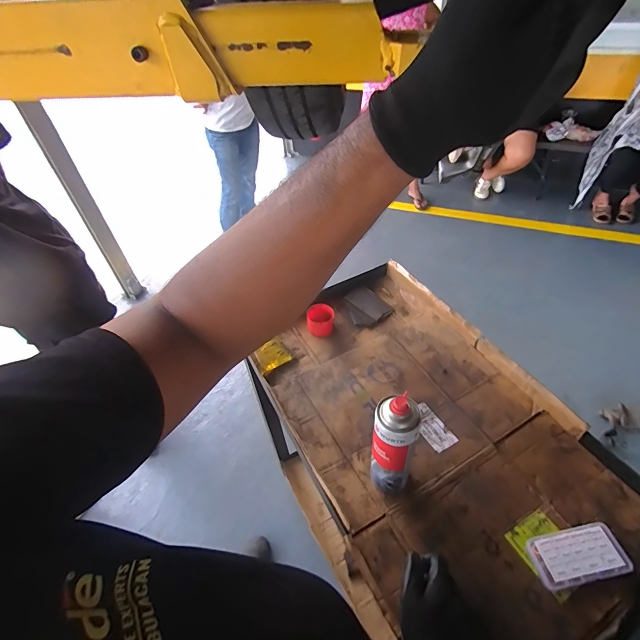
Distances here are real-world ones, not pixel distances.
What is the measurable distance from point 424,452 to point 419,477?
50 mm

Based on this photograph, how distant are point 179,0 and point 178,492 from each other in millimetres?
1607

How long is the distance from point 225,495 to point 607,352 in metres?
2.058

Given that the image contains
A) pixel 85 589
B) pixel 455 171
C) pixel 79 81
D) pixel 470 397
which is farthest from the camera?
pixel 470 397

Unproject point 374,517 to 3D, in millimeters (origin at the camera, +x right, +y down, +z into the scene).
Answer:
(91, 326, 617)

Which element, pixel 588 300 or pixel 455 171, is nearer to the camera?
pixel 455 171

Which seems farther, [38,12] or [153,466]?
[153,466]

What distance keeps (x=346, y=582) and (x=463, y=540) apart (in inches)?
31.44

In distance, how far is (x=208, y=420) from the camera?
179.6 cm

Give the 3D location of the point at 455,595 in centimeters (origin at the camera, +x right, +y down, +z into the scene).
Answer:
(17.5, 35.7, 48.3)

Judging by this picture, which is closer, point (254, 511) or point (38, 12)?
point (38, 12)

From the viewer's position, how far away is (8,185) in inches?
42.91

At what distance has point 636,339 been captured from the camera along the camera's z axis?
78.50 inches

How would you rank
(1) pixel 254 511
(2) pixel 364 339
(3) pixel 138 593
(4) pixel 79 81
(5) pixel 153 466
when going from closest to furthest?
1. (3) pixel 138 593
2. (4) pixel 79 81
3. (2) pixel 364 339
4. (1) pixel 254 511
5. (5) pixel 153 466

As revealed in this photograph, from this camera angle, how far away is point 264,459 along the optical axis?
1537mm

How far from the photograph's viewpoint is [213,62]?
0.356m

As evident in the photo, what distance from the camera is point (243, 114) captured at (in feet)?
7.188

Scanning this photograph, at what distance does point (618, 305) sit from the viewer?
215.3 centimetres

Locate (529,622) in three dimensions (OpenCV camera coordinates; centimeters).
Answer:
(28.8, 41.5, 51.3)

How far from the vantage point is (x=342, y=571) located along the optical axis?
1217mm

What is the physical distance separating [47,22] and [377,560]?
0.773 m

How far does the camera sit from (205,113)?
2155mm

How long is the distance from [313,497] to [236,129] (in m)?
2.029
